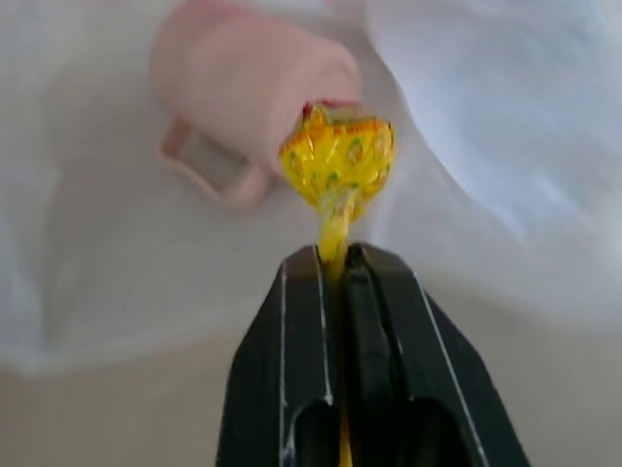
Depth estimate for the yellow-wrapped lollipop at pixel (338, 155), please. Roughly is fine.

about 10 centimetres

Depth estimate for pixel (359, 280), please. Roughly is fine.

about 8 centimetres

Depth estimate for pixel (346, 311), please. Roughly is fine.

about 7 centimetres

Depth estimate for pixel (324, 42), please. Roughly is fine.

about 19 centimetres

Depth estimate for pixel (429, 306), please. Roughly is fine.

about 7 centimetres

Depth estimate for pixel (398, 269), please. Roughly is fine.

about 8 centimetres

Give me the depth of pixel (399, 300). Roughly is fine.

about 7 centimetres

